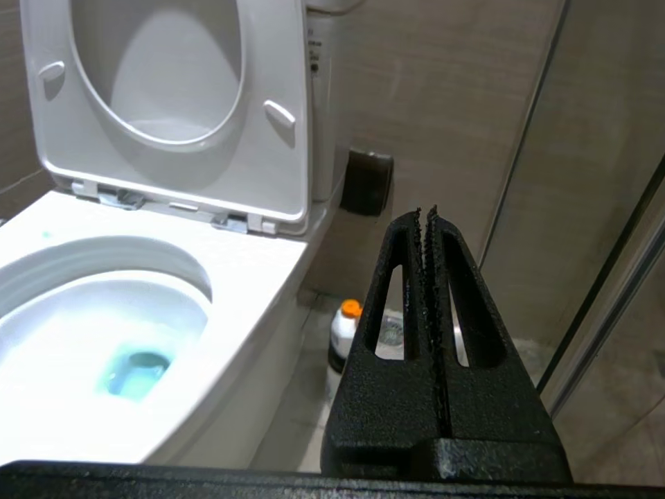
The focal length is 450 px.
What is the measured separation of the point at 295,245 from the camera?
0.655 m

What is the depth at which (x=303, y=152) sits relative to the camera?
23.29 inches

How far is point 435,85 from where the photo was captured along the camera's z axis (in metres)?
0.792

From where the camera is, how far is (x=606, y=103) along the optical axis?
713mm

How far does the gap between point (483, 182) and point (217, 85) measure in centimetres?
52.5

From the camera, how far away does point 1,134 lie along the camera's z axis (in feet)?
3.088

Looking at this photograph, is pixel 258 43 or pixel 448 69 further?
pixel 448 69

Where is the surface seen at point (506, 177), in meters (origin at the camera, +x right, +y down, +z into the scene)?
(0.340, -0.141, 0.844)

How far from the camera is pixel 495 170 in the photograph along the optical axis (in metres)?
0.846

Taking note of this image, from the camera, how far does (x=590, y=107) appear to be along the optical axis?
2.371 ft

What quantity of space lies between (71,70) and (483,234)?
756mm

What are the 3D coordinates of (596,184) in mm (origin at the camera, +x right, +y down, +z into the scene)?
(491, -121, 788)

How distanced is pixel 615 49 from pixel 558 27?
0.097m

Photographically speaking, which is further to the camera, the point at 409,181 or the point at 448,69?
the point at 409,181

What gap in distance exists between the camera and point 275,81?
557mm

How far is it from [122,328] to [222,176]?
284mm

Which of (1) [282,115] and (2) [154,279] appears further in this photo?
(2) [154,279]

